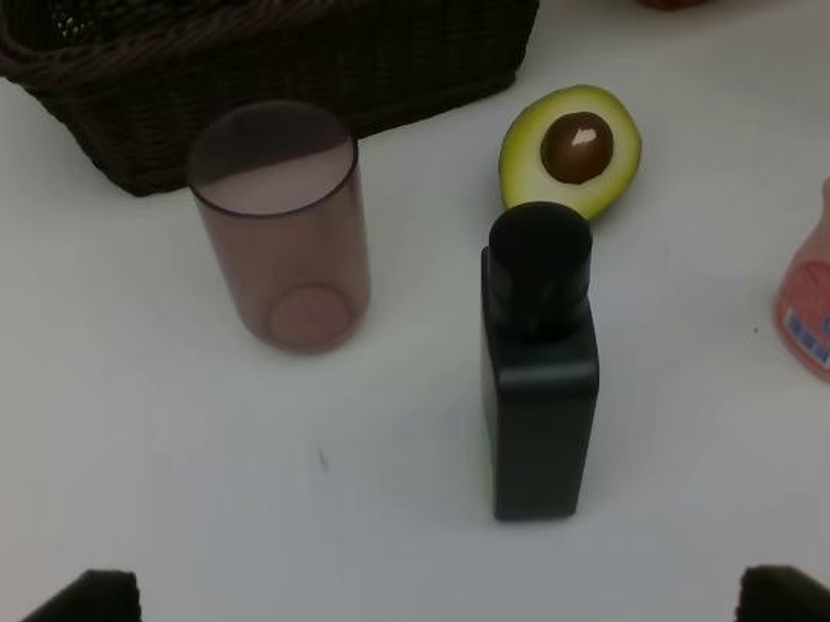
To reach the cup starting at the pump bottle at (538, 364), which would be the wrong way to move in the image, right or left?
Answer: right
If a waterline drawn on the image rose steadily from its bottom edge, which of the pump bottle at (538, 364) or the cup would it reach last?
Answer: the cup
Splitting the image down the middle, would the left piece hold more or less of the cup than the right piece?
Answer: more
